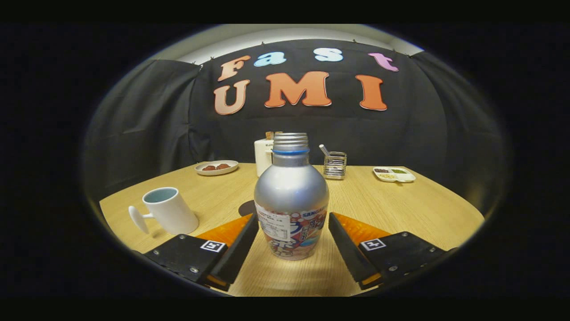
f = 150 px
**Question:** Tell me the distance from the viewpoint to the bottle located at <291, 196>.
A. 18.3 cm B. 46.7 cm C. 11.4 cm D. 29.2 cm
**Answer:** C

**Question:** So which is further, the table located at <401, 209> or the white container located at <263, 156>?
A. the table B. the white container
**Answer:** B

**Question:** Does the bottle located at <291, 196> measure wider than 9.3 cm across?
A. Yes B. No
**Answer:** B

**Question:** Find which of the divided tray located at <394, 174> and the dark coaster located at <247, 207> lies farther from the camera.
A. the dark coaster B. the divided tray
**Answer:** B

